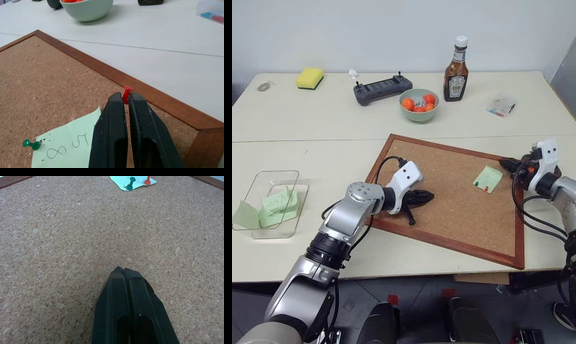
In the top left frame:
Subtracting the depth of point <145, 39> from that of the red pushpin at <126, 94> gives -5.4 inches.
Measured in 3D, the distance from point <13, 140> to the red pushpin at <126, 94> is 4.7 inches.
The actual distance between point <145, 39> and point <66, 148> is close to 8.1 inches.
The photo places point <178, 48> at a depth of 8.1 inches.
